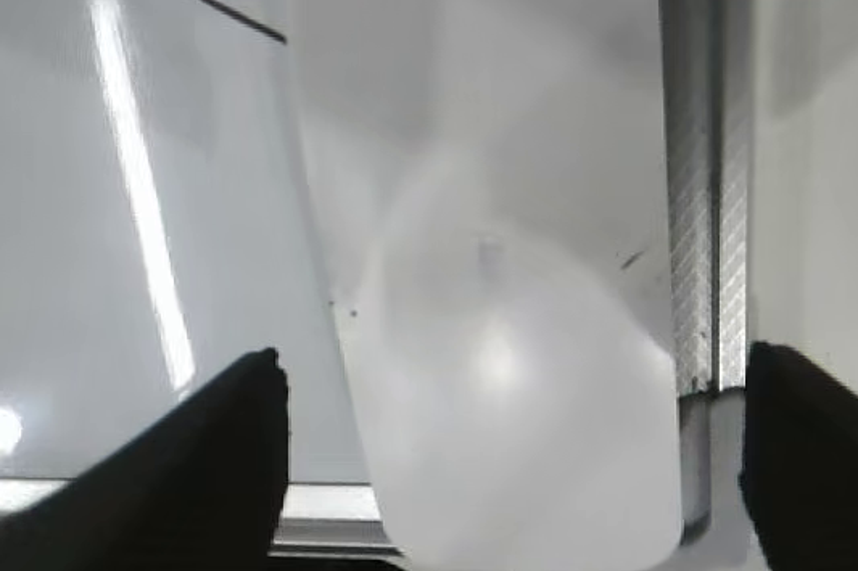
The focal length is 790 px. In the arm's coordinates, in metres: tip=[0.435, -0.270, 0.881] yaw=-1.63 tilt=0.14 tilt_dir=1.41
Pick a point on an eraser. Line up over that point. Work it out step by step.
Eraser: pixel (501, 246)
Where the gripper would land: (522, 339)
Gap right in the image ≈ -0.004 m
Gap up in the image ≈ 0.018 m
Image right, in the arm's axes = (cos(yaw), sin(yaw)) = (cos(-1.63), sin(-1.63)) = (-0.059, -0.998)
Image up, in the arm's axes = (-sin(yaw), cos(yaw)) = (0.998, -0.059)
Move = gap right × image right + gap up × image up = -0.004 × (-0.059, -0.998) + 0.018 × (0.998, -0.059) = (0.018, 0.003) m
Target = tip + move = (0.435, -0.270) + (0.018, 0.003) = (0.453, -0.267) m
Length of the move = √(0.018² + 0.003²) = 0.018 m
Lined up already (within 0.02 m)? 0.018 < 0.02, so yes
